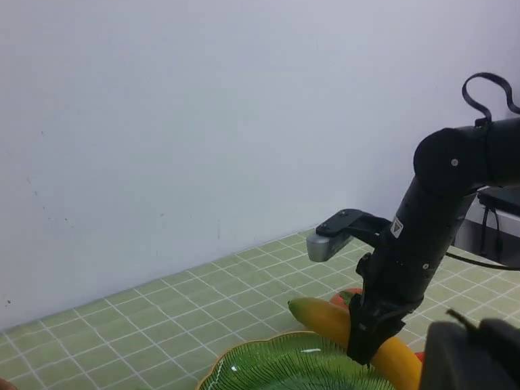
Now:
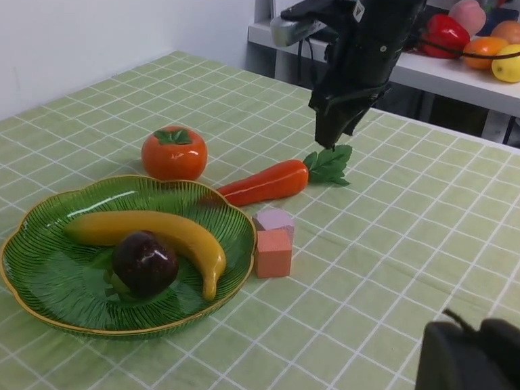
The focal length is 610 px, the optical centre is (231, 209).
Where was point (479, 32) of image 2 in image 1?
out of view
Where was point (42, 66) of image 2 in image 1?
[240, 220]
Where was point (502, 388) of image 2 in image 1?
on the gripper
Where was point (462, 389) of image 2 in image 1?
on the gripper
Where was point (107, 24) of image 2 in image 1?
[300, 187]
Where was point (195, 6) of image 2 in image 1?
[381, 173]
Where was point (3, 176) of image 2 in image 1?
[197, 317]
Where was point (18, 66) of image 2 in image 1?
[220, 219]
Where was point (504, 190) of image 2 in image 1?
out of view
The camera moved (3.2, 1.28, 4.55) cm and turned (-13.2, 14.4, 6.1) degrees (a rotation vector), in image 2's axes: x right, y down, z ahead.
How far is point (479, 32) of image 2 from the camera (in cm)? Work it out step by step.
Match in image 1: out of view, so can't triangulate
Estimated depth ≈ 107.4 cm
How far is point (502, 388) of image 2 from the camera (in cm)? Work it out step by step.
Match in image 1: it moves with the camera, so can't triangulate
Estimated depth ≈ 9.1 cm
